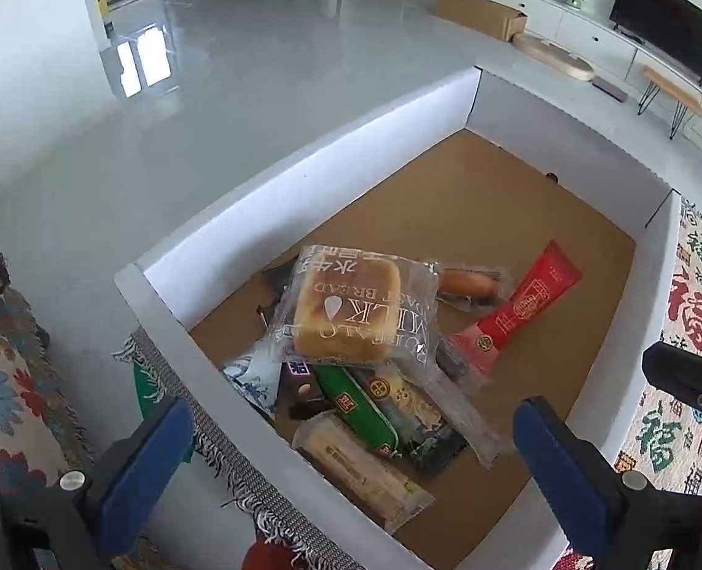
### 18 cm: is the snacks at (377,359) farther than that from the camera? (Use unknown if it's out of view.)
yes

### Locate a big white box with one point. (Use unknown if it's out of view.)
(285,175)

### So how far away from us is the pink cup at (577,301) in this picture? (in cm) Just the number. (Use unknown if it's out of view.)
unknown

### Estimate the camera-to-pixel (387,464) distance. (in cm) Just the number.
23.2

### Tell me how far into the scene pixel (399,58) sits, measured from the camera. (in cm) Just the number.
179.8

